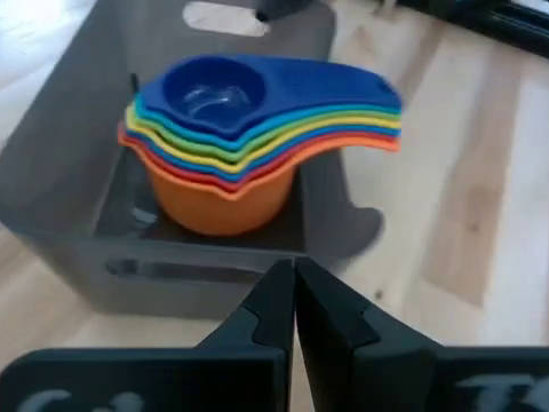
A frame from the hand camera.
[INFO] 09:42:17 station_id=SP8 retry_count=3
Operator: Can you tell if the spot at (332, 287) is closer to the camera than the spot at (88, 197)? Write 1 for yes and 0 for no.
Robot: 1
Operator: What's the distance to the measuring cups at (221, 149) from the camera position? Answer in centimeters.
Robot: 17.6 cm
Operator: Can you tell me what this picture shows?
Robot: A stack of colourful nested measuring cups sits in a grey container on a wooden surface, with black gripper fingers in the foreground.
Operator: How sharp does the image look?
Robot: Somewhat blurry and soft
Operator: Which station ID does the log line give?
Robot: The station ID is SP8.
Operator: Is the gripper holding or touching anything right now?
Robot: Nothing that can be seen
